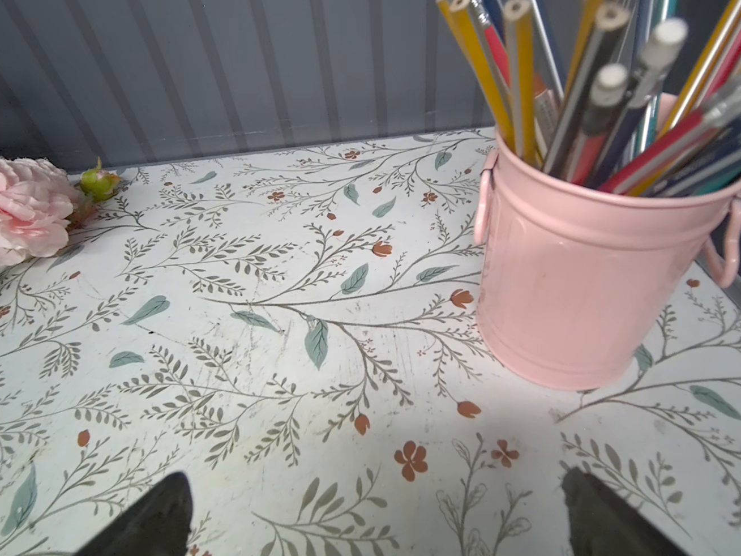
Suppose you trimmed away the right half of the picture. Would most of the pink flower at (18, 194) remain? yes
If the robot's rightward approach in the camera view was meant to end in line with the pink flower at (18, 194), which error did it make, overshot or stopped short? overshot
